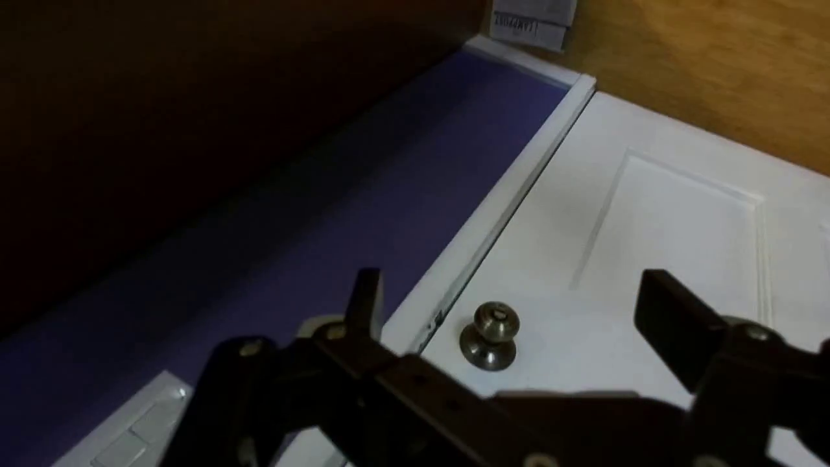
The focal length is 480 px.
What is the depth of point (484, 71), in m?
1.14
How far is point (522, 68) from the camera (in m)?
1.17
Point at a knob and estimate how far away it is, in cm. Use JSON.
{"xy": [485, 341], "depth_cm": 55.8}
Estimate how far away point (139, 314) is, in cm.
52.4
